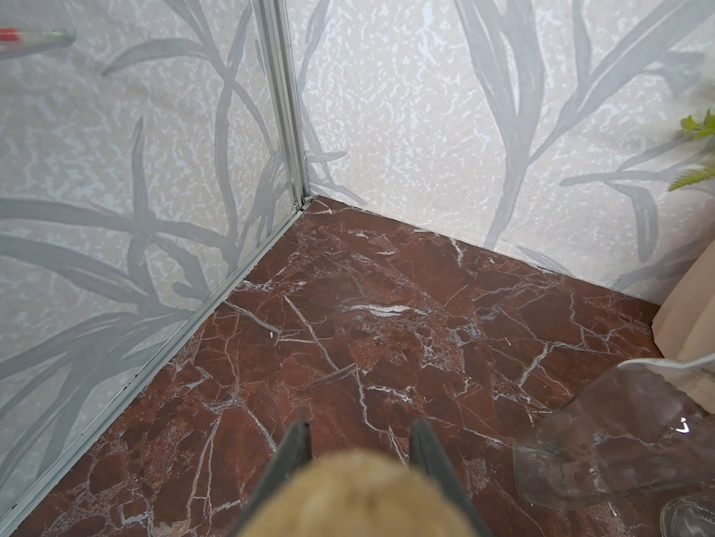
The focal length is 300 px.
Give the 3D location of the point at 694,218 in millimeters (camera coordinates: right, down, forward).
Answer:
(440, -61, 387)

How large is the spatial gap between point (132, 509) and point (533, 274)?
57.7 centimetres

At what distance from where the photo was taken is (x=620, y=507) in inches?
11.61

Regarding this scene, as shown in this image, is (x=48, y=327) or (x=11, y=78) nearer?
(x=11, y=78)

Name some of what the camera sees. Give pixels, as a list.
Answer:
- tan cork (351, 492)

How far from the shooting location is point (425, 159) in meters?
0.495

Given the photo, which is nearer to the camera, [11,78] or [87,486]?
[11,78]

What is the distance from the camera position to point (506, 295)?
45.7 centimetres

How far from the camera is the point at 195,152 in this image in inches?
16.33

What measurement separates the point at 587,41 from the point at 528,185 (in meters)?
0.170

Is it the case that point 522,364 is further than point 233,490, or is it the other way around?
point 522,364

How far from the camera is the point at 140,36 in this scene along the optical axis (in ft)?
1.044

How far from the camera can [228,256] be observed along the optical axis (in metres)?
0.531

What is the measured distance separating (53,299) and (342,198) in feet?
1.478

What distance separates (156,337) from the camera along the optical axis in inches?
17.58

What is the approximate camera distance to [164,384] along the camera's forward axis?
0.374 m

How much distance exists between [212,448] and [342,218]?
0.386 metres

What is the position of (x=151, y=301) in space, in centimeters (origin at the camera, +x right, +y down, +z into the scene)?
(-28.7, 4.3, 42.3)
